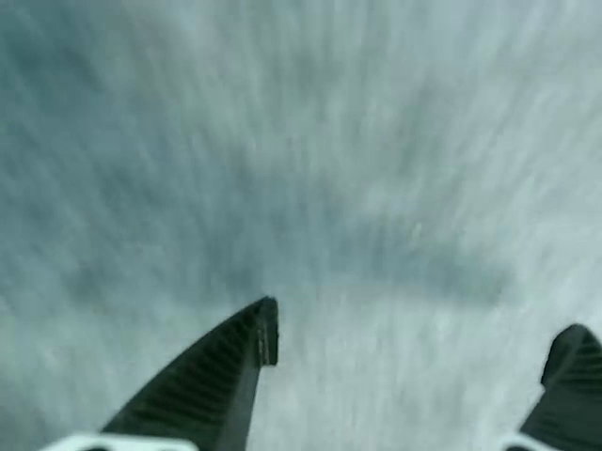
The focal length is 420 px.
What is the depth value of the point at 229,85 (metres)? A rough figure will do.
0.10

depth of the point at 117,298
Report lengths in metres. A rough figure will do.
0.12

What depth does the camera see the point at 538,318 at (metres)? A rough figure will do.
0.13

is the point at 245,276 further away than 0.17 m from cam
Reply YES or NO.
NO.

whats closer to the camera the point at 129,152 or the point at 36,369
point at 129,152

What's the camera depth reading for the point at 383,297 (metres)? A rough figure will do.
0.12

